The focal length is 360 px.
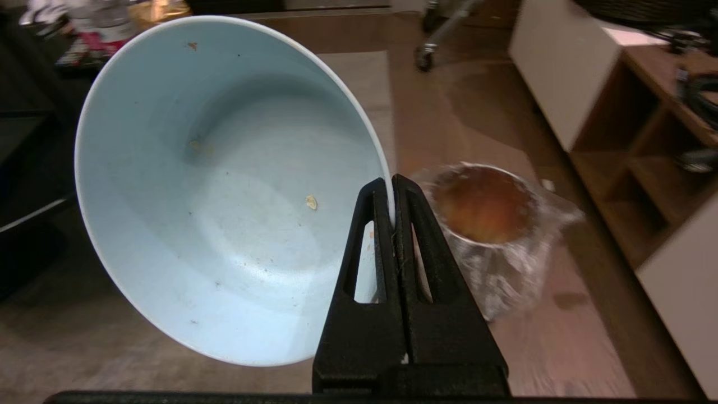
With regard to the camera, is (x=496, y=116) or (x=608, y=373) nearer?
(x=608, y=373)

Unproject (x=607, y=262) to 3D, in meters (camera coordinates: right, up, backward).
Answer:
(0.656, -0.155, -0.958)

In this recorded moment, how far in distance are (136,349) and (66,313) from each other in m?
0.236

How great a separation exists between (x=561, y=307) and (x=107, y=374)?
1.063 meters

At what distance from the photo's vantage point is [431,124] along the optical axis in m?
1.316

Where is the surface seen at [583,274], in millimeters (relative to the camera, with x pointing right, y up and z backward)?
(579, -182, -937)

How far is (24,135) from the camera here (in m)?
0.622

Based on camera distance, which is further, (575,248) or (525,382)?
(575,248)

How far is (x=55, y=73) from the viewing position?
79.8cm

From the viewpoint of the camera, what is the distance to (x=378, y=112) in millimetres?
1379

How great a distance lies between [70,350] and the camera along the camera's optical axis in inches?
32.47

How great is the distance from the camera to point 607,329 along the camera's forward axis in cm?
84.6

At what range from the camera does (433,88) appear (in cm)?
145.9

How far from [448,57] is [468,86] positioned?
239 mm

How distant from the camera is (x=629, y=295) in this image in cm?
89.7

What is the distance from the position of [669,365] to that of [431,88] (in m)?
1.136

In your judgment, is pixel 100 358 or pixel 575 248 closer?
pixel 100 358
